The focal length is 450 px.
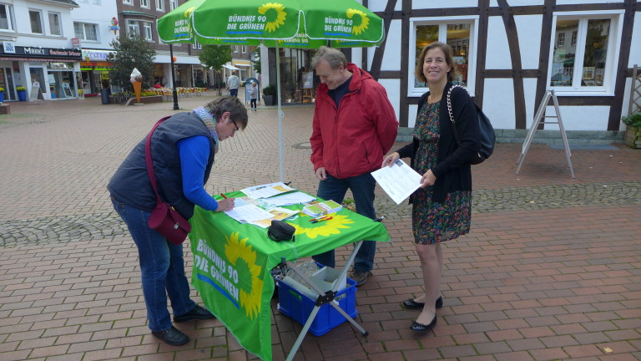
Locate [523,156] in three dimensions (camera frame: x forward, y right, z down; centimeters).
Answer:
(754, 338, -40)

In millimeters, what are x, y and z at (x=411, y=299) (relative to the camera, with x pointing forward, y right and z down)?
(3447, 689, 906)

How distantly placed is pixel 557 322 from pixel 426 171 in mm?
1484

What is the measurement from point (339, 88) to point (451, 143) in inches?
39.2

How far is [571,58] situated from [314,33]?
833 centimetres

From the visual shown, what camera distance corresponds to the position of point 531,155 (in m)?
8.77

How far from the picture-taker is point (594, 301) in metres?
3.47

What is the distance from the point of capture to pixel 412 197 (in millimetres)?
3051

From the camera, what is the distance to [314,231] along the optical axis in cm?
260

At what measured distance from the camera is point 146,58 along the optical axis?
2673cm

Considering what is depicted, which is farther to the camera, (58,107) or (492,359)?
(58,107)

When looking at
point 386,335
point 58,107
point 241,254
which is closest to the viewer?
point 241,254

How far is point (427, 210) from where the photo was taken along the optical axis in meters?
2.95

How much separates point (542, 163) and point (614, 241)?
3.78 m

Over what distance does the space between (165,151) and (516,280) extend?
3.01 metres

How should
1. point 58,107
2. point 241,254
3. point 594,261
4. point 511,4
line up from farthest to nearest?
point 58,107
point 511,4
point 594,261
point 241,254

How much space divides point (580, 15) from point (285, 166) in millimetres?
6928

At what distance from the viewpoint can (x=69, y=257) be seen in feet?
14.6

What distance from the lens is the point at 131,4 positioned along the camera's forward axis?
38.7 m

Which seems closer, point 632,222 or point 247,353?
point 247,353

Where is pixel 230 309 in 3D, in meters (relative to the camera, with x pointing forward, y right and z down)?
(2.92, -0.58, 0.83)

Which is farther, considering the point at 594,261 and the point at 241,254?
the point at 594,261

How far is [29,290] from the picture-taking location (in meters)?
3.80
